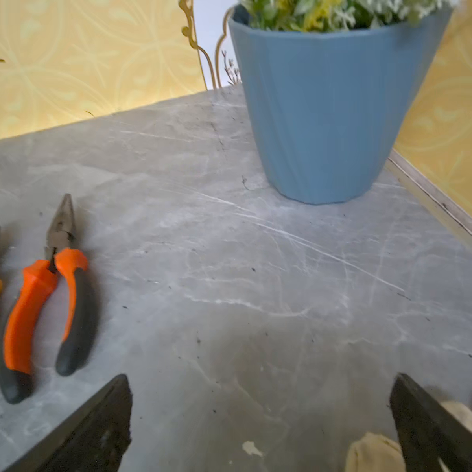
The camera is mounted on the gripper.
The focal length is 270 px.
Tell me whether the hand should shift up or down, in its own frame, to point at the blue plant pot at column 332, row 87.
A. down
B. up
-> B
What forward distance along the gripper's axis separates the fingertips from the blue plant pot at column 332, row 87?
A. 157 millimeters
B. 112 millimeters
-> B
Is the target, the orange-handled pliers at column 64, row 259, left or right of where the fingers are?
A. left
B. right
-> A
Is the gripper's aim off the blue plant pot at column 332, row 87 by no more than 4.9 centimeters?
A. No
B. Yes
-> A
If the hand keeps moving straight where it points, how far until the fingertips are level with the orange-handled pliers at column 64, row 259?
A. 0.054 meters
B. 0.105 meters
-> B
